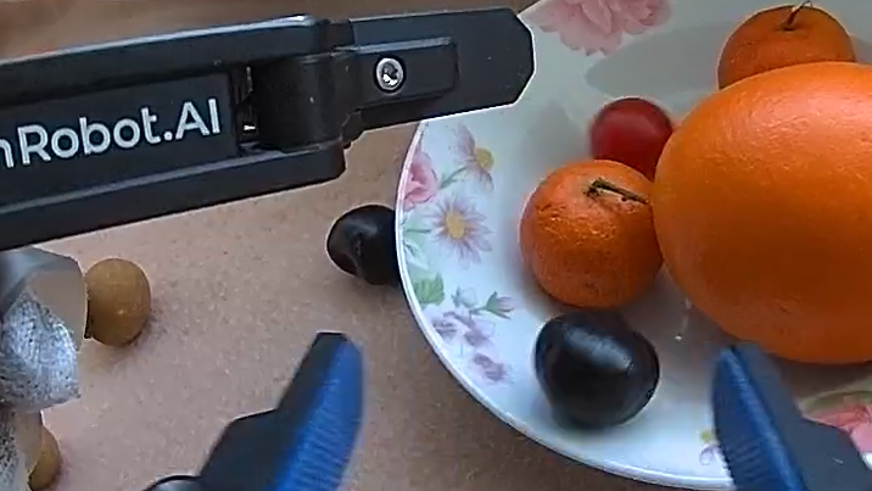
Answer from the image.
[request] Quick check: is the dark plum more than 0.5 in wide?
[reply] yep
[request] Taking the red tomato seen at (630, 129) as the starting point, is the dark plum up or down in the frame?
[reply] down
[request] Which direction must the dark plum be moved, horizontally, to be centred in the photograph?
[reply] left
